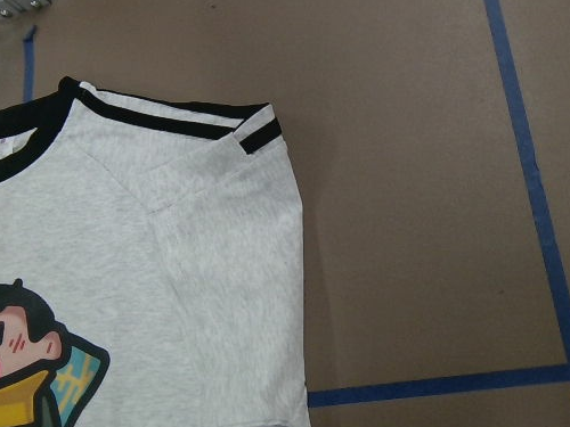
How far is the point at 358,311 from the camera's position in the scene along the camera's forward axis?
0.351 m

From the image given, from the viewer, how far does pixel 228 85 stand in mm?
426

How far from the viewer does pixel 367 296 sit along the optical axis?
0.352 metres

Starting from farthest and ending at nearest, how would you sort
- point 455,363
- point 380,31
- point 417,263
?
point 380,31 > point 417,263 > point 455,363

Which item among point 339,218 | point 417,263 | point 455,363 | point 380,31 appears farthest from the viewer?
point 380,31

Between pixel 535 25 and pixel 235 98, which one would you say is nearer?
pixel 535 25

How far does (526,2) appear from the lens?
1.215ft

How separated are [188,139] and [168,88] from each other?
55 millimetres

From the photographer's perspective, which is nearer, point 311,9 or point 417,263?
point 417,263

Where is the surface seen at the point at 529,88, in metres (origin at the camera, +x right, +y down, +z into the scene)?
(0.167, -0.086, 0.355)

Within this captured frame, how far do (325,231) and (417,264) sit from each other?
68mm

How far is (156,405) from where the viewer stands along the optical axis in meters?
0.376

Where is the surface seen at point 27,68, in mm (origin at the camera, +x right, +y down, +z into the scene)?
(-236, -133, 494)

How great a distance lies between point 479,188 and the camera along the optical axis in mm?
348

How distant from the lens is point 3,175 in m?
0.466

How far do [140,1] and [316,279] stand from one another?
0.299 metres

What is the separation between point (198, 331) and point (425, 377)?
0.520 feet

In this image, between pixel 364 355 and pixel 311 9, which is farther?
pixel 311 9

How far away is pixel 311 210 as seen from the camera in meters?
0.379

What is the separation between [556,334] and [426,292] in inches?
3.16

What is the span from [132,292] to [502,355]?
264 mm

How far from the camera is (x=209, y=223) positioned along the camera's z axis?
1.288 feet

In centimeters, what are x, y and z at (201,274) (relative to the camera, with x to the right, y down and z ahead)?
(-6.0, 4.4, 38.2)
